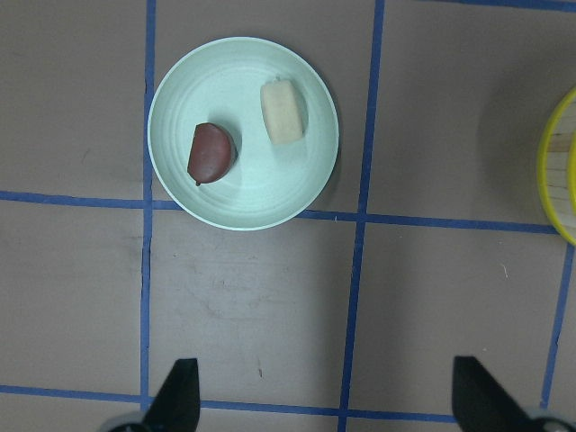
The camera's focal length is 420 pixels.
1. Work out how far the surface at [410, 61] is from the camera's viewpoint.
44.7 centimetres
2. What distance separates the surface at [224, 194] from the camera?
46.4 centimetres
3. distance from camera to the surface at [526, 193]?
46.6 centimetres
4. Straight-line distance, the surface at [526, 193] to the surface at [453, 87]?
14.6 centimetres
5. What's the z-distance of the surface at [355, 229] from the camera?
47.4 centimetres
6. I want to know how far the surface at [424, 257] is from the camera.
47.7 centimetres
